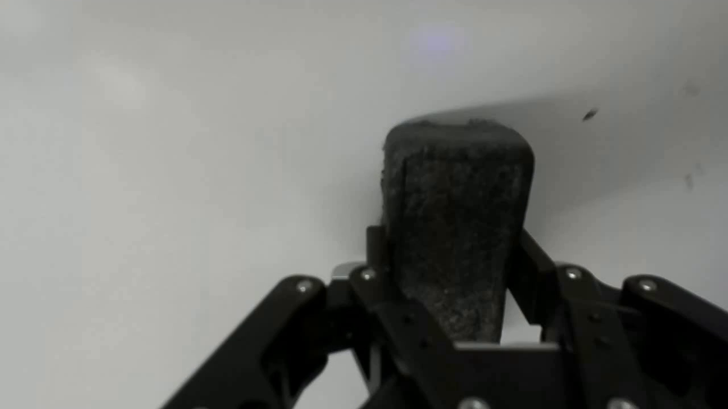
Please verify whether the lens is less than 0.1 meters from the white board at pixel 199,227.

no

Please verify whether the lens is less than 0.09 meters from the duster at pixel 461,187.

no

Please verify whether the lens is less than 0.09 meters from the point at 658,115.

no

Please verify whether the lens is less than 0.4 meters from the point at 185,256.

yes

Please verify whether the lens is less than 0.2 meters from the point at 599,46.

yes

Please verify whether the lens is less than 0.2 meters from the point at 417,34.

yes

